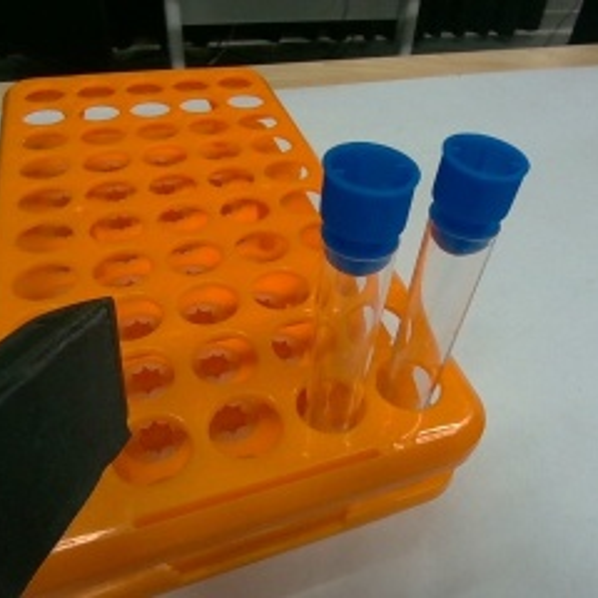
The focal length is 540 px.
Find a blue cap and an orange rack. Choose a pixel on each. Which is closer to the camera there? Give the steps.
Blue cap: at (370, 175), depth ≈ 9.3 cm
Orange rack: at (158, 170), depth ≈ 21.4 cm
Comparison: 9.3 < 21.4
Closer: blue cap
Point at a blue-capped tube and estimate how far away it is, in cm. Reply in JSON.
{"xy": [484, 168], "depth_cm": 10.3}
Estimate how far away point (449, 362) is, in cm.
15.5
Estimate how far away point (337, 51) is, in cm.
211.6
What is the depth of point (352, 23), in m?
2.13
